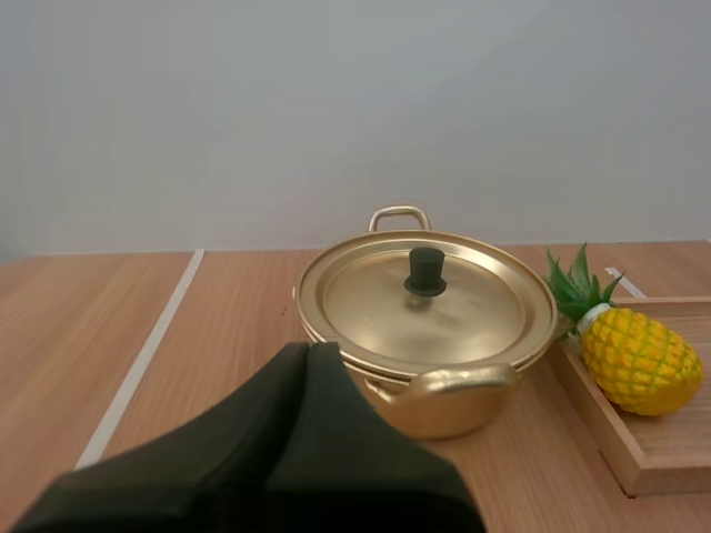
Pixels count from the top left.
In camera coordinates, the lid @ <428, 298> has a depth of 28 centimetres.
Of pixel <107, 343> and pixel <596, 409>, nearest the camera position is pixel <596, 409>.
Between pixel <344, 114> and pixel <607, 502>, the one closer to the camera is pixel <607, 502>.
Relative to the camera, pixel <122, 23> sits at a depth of 38 centimetres.
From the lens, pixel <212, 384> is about 32 centimetres away.
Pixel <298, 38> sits 39 centimetres from the camera.
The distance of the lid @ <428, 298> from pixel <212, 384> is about 17 centimetres.
